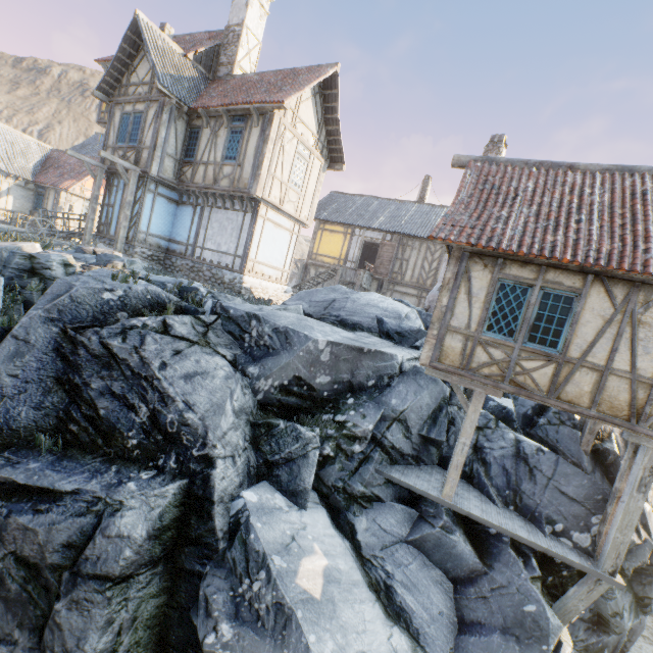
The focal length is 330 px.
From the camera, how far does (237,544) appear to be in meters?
6.20

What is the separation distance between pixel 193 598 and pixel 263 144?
13295mm

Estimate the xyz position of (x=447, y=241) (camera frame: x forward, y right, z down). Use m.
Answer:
(7.59, 2.81, -1.98)

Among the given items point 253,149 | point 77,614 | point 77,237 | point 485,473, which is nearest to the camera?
point 77,614

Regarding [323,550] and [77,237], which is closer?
[323,550]

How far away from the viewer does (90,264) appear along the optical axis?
9.40m

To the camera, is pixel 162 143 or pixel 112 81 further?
pixel 112 81

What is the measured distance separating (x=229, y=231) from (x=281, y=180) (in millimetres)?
2951

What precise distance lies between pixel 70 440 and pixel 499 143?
15.2 meters

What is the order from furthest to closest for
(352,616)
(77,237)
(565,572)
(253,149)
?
1. (77,237)
2. (253,149)
3. (565,572)
4. (352,616)

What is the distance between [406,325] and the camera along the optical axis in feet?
34.2

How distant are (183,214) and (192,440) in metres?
11.8

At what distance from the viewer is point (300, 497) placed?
7.61 meters

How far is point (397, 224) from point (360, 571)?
59.5 feet

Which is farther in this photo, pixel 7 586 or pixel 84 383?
pixel 84 383

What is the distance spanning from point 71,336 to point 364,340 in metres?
6.87

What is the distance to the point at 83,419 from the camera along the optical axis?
6.61 metres

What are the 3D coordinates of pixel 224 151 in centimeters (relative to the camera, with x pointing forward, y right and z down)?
(1292, -402, -693)

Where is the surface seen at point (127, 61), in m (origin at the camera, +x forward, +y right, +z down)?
(14.05, -8.59, -11.40)

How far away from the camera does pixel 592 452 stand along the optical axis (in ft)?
32.2

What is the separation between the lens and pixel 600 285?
677 centimetres

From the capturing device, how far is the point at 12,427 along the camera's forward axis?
20.6 feet

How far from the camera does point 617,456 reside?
9.50 metres
